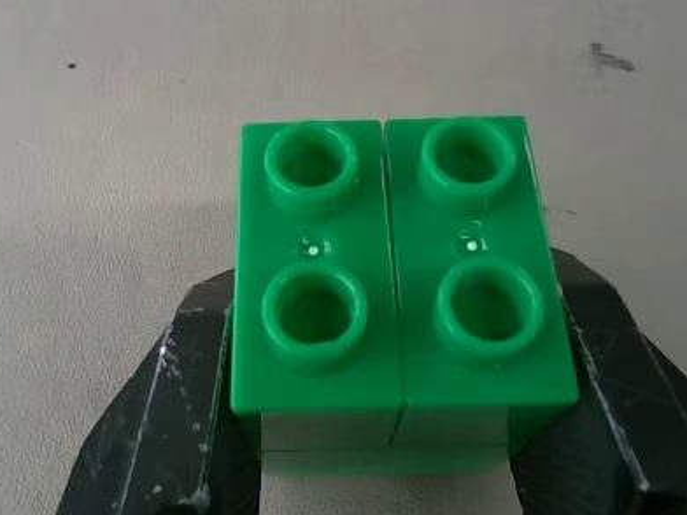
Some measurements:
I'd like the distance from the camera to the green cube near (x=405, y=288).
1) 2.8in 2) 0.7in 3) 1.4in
1
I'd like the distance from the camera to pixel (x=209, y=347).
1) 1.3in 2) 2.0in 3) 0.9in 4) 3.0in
4
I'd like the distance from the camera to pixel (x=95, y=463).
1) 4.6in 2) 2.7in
2
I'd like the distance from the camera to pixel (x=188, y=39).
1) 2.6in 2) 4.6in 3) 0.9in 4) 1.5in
2
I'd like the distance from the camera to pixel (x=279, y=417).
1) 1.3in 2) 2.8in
2
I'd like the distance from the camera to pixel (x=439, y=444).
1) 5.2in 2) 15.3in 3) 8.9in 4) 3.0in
4
